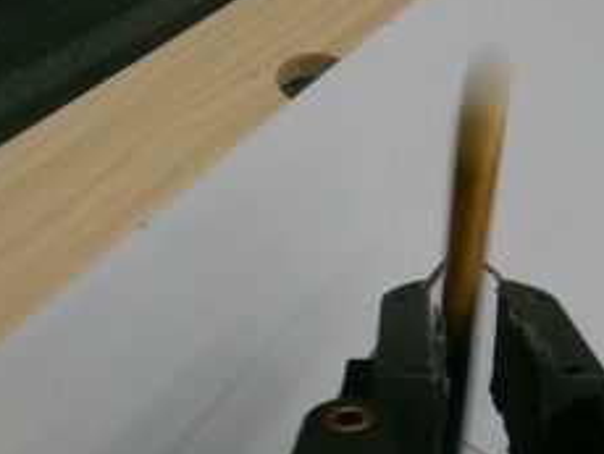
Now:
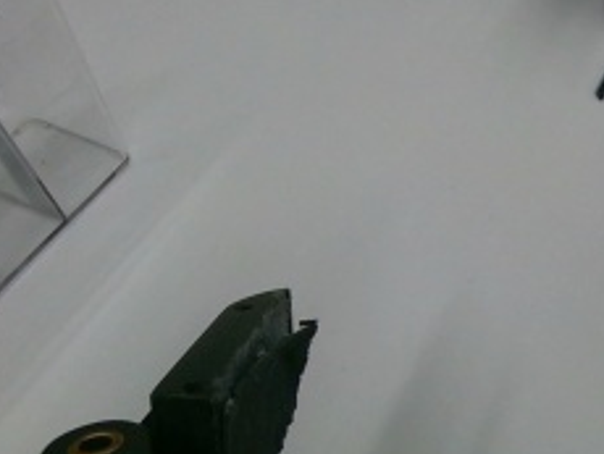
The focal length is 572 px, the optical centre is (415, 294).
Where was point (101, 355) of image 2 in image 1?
out of view
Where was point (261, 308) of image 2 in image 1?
on the gripper
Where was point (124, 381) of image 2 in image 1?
out of view
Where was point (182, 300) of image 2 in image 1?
out of view
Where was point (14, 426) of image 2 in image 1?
out of view
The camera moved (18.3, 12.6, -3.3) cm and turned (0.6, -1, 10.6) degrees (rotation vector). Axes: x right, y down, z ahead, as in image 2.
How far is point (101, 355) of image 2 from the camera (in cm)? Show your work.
Same point in image 1: out of view, so can't triangulate
Depth ≈ 20.5 cm
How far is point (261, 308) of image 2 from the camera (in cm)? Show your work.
Same point in image 1: it moves with the camera, so can't triangulate
Depth ≈ 9.2 cm
